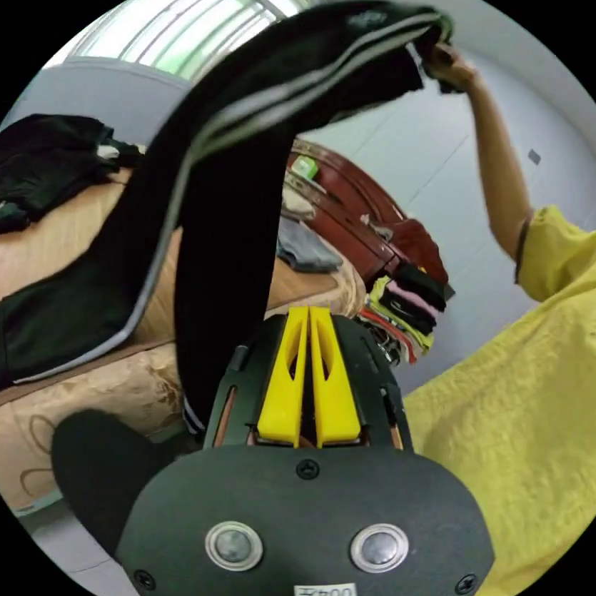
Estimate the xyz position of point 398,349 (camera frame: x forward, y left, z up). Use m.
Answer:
(0.943, -0.521, -0.262)

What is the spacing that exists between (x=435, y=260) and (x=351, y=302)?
2.278 ft

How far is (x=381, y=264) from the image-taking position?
3.809 ft

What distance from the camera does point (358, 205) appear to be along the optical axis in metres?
1.346

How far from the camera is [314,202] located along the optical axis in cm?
133.6

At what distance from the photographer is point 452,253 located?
1.119m

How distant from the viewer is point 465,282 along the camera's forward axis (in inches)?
42.76

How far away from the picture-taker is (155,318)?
0.296 meters

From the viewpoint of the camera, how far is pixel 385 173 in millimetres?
1294

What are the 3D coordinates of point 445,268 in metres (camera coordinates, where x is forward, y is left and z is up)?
(1.151, -1.006, 0.218)

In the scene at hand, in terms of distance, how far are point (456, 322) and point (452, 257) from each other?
459mm

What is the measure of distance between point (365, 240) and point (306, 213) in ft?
1.369

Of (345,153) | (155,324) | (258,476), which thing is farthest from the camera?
(345,153)

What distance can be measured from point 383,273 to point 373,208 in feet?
1.670

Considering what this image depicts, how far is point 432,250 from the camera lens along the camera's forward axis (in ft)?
3.724

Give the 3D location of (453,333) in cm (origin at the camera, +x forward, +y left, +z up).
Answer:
(114.5, -109.3, -23.5)

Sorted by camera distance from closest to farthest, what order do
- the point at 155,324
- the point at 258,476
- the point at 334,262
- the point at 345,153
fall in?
the point at 258,476
the point at 155,324
the point at 334,262
the point at 345,153

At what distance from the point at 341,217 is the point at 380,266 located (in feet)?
1.396

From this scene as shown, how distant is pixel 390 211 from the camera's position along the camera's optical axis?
4.138ft

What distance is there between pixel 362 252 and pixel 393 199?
512 mm

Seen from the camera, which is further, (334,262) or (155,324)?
(334,262)

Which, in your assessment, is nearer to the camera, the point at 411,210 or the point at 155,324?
the point at 155,324
